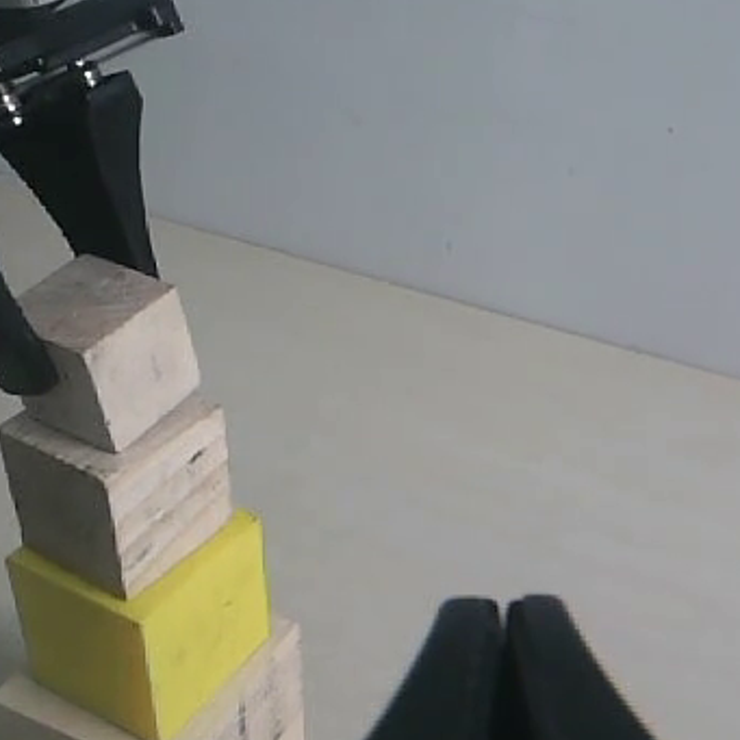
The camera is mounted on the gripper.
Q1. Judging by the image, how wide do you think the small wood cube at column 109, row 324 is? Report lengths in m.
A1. About 0.044 m.

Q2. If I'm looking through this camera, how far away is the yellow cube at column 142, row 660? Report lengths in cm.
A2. 34.5 cm.

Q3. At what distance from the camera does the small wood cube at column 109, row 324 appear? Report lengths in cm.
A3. Close to 31.4 cm.

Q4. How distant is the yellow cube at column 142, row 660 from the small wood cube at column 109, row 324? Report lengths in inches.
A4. ~4.4 in

